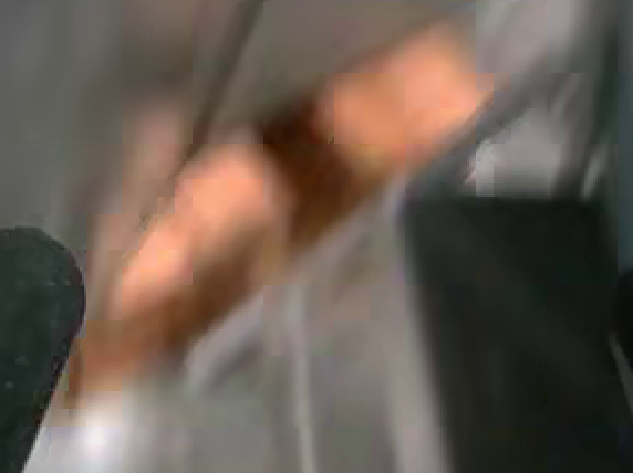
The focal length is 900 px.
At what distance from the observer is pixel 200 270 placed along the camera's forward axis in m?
0.861

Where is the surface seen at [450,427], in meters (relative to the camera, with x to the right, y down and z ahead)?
(0.071, 0.102, 0.481)

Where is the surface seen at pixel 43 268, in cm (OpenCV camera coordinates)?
(-2.9, 0.3, 9.2)

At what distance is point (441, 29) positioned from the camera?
841mm

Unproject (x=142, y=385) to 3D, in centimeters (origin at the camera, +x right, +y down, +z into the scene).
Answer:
(-16.8, 14.4, 85.2)

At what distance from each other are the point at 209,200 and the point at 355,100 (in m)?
0.184

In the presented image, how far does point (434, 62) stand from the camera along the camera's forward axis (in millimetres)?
877

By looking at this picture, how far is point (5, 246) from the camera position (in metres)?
0.092

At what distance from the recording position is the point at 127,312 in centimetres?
87.7

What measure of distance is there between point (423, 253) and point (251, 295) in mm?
426

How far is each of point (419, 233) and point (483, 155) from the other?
82mm

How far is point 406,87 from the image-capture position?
0.883m

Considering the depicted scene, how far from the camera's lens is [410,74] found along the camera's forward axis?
88.5 cm

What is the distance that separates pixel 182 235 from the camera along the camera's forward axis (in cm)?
82.0

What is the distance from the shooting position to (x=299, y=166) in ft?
2.861
